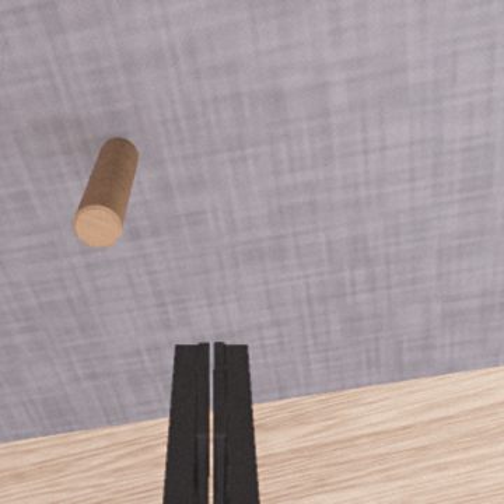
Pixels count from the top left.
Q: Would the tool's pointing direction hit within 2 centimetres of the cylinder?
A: no
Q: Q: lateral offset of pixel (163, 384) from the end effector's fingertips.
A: left by 3.4 centimetres
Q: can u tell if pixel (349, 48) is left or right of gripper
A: right
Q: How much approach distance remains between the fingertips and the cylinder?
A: 12.6 centimetres
